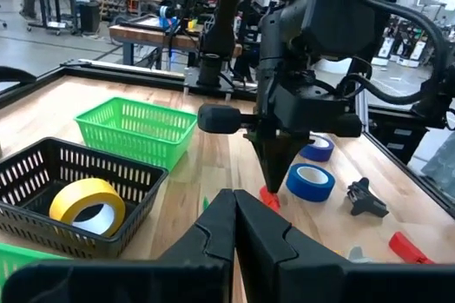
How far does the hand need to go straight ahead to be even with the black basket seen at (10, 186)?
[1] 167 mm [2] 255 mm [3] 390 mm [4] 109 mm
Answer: 1
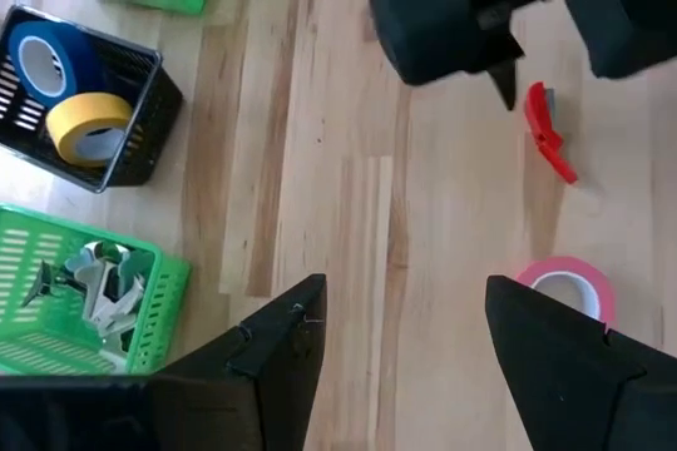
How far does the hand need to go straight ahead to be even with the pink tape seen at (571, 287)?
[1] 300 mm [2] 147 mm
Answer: 2
